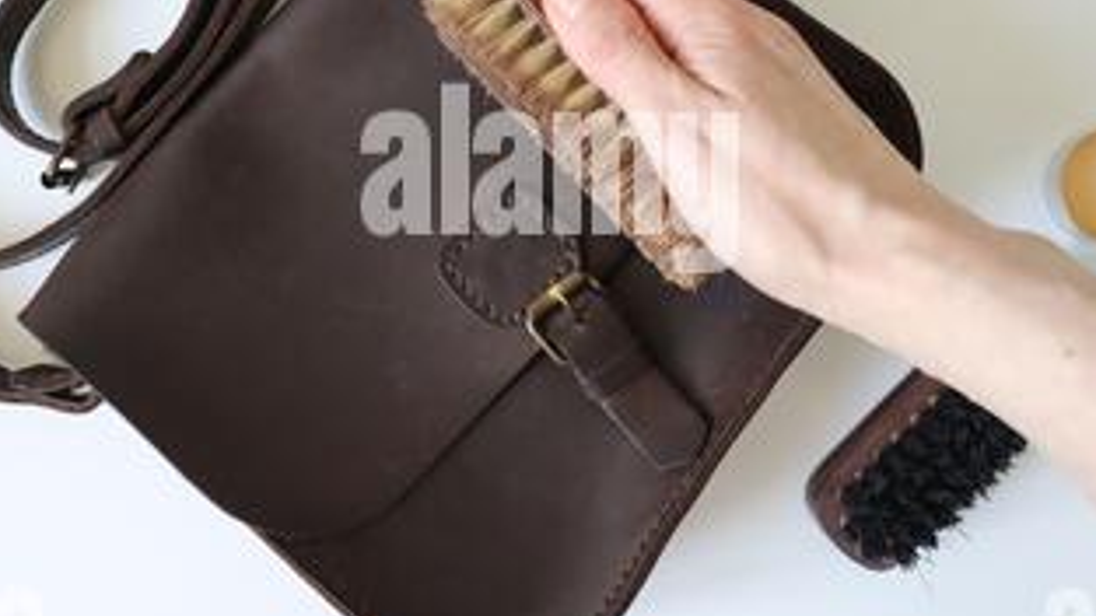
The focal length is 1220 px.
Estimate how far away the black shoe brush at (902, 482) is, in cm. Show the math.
Edge pixels: (977, 403), (835, 547)
True size across the view ≈ 9.7 cm
Size in pixels = √((977 - 835)² + (547 - 403)²) = 202 px
Depth = focal length × true size / size in pixels = 1220 × 9.7 / 202 = 58.6 cm
